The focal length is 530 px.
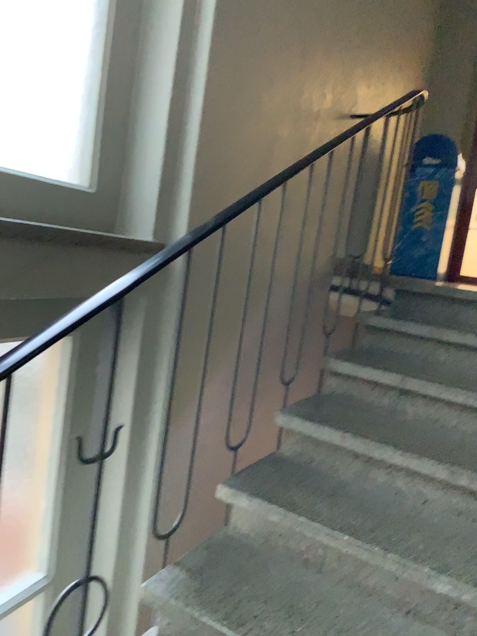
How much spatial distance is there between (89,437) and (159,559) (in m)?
0.68

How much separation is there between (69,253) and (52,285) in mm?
93

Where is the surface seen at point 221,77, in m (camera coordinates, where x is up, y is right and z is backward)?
(0.80, -0.06, -1.81)

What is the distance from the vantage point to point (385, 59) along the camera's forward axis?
3.57 meters

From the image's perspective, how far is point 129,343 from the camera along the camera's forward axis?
1789 millimetres

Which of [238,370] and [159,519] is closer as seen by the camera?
[159,519]

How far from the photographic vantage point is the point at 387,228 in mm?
2666

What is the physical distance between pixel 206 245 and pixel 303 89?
103cm

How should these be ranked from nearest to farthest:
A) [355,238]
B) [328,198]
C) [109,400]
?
[109,400] < [328,198] < [355,238]

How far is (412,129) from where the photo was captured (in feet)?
9.55

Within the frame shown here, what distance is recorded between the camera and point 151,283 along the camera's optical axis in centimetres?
173

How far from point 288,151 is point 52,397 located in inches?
57.3

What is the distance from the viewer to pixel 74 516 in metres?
1.80

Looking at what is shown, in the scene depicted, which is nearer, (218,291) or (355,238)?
(218,291)

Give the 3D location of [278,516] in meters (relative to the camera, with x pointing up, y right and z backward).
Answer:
(-0.58, 0.12, -1.51)

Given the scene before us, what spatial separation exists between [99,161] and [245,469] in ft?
3.58

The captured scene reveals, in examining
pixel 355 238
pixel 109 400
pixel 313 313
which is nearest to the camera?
pixel 109 400

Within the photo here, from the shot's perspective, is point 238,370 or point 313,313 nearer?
point 238,370

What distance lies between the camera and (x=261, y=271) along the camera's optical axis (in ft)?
7.41

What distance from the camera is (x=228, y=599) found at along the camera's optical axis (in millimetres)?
1332

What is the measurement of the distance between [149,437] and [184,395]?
454 mm

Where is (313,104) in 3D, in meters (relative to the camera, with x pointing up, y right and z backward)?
(1.01, 0.37, -2.58)

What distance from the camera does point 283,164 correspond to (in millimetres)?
2385
